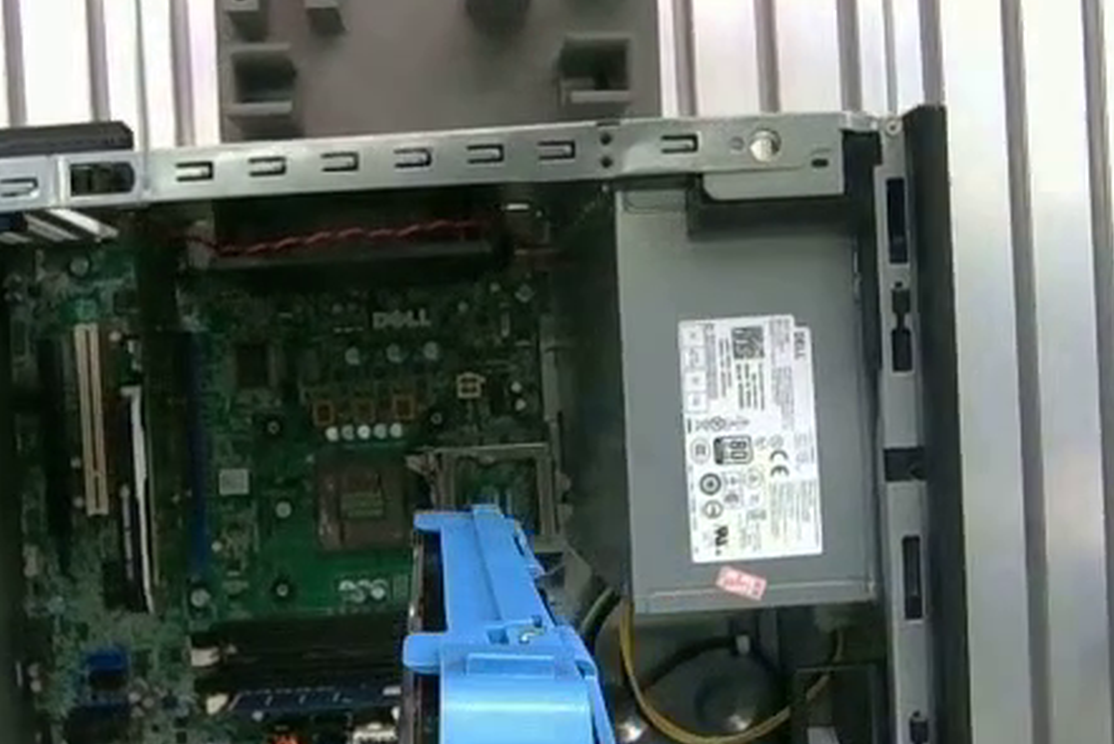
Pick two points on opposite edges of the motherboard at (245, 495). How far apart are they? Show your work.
Actual size ~ 24.4 cm
Opposite edges: (20, 506), (557, 481)
Apparent size = sqrt((557 - 20)**2 + (506 - 481)**2) = 538 px
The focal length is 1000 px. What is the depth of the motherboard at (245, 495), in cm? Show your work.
Distance = focal length * actual size / apparent size = 1000 * 24.4 / 538 = 45.4 cm
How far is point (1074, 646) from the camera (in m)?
0.486
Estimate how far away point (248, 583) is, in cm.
46.0
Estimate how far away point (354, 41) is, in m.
0.467
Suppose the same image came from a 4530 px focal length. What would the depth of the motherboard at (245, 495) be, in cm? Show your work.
Distance = focal length * actual size / apparent size = 4530 * 24.4 / 538 = 205.4 cm
